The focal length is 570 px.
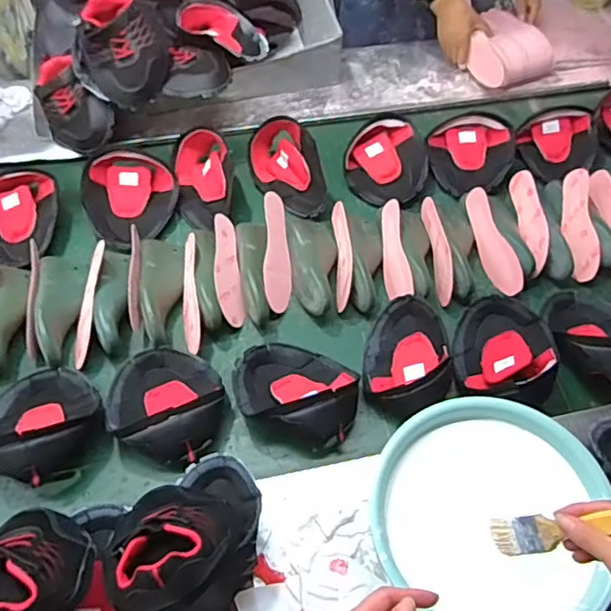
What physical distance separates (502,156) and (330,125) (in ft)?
1.193

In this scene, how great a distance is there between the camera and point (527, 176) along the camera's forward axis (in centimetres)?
109.3

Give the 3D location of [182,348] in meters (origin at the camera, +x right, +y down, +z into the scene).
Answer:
(-0.213, 0.075, 1.012)

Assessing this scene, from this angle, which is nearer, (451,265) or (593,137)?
(451,265)

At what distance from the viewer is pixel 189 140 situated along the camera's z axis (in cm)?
119.9

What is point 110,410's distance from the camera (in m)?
0.895

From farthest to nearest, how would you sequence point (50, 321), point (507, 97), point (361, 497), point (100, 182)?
point (507, 97)
point (100, 182)
point (50, 321)
point (361, 497)

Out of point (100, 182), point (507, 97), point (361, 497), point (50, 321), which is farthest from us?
point (507, 97)

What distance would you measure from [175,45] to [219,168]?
26.8cm

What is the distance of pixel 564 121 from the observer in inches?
48.02

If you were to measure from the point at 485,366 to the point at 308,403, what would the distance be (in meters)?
0.303

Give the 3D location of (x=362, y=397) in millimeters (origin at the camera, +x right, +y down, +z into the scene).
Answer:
(94, 151, 929)

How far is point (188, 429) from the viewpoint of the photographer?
840 millimetres

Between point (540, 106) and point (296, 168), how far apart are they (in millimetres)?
600

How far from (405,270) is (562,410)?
0.355 metres

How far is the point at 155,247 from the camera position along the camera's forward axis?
108.1 cm

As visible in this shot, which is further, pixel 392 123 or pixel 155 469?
pixel 392 123

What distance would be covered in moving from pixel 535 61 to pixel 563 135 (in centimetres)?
18.3

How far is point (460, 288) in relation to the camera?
100.7 centimetres

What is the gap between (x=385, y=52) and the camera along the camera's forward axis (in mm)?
1412

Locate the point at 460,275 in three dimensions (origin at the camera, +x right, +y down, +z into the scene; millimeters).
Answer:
(278, -53, 1005)

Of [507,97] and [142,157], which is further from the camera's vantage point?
[507,97]

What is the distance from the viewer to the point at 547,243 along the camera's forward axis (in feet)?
3.363
